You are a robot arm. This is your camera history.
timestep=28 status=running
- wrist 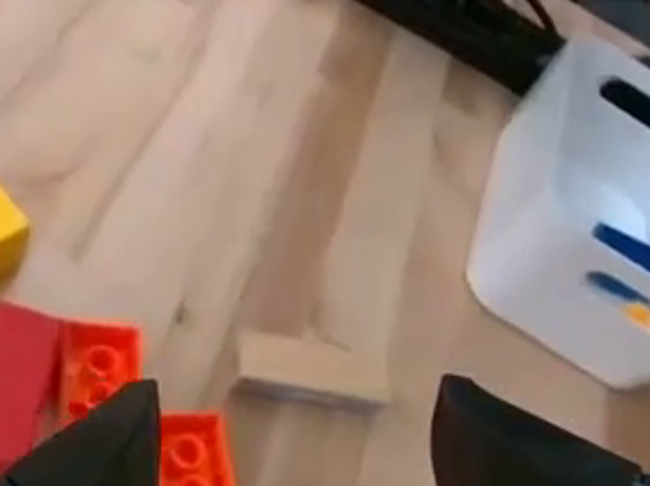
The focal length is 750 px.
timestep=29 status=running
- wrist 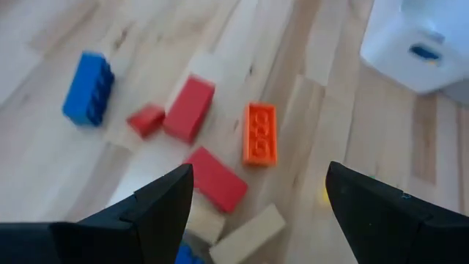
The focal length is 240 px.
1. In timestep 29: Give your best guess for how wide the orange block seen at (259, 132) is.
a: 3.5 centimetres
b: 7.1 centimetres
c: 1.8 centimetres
a: 3.5 centimetres
